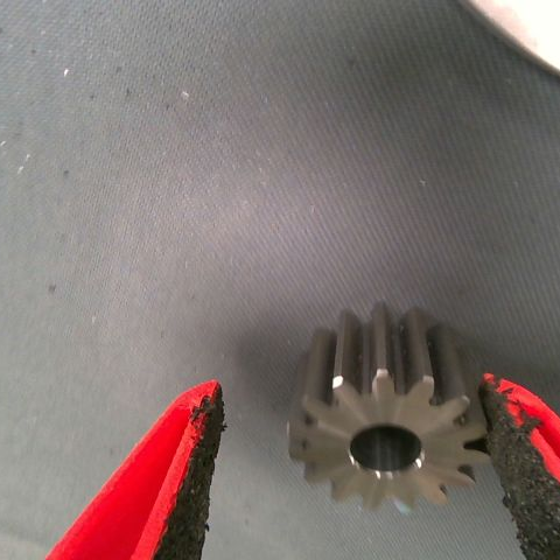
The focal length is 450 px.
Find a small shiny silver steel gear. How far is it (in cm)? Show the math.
Position in the image: (389, 425)
Endpoints: (376, 306), (392, 498)
Size in pixels = √((392 - 376)² + (498 - 306)²) = 193 px
Real size ≈ 4.0 cm
Depth = focal length · real size / size in pixels = 450 · 4.0 / 193 = 9.3 cm
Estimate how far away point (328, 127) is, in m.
0.084
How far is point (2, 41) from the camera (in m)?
0.083
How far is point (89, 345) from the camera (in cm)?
11.7
